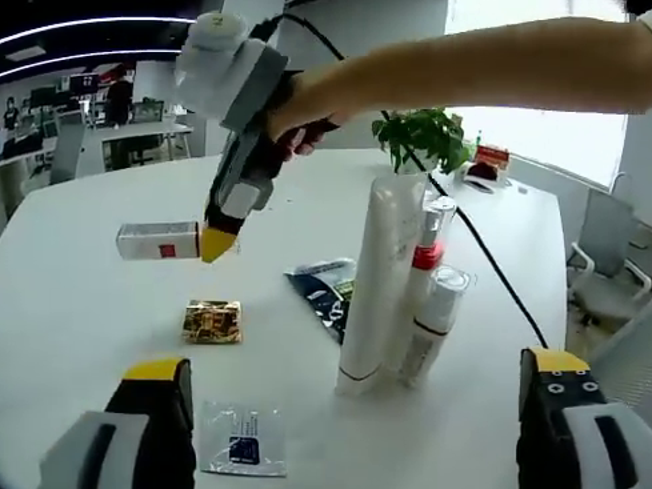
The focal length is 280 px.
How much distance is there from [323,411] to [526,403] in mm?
172

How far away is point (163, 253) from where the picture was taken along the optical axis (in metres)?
0.226

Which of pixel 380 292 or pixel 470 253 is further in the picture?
pixel 470 253

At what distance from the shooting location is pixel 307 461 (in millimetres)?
161

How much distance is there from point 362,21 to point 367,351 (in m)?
3.187

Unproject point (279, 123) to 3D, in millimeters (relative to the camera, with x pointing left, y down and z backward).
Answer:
(33, -80, -175)

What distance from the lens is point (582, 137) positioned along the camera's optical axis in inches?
53.97

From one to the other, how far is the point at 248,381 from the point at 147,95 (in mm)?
5968

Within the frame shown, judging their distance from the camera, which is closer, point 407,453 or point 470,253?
point 407,453

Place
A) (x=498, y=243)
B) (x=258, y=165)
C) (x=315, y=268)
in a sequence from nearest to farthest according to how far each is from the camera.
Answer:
(x=258, y=165) < (x=315, y=268) < (x=498, y=243)

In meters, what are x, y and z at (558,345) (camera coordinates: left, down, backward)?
(-0.302, 0.144, -0.262)

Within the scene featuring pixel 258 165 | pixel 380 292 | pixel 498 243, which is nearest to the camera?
pixel 380 292

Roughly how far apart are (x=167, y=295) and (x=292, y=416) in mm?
211

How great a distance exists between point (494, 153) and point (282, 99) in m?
1.644

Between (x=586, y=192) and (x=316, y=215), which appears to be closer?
(x=316, y=215)

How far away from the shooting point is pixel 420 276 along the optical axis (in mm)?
197

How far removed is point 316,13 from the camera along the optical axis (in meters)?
2.564

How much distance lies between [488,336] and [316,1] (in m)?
3.805

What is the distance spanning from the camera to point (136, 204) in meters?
0.526

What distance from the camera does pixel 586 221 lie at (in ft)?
3.390

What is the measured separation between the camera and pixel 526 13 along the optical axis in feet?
4.137

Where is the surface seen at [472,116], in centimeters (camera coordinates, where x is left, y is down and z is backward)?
(-121.9, -107.1, -196.3)

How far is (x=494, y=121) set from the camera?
1.858 m
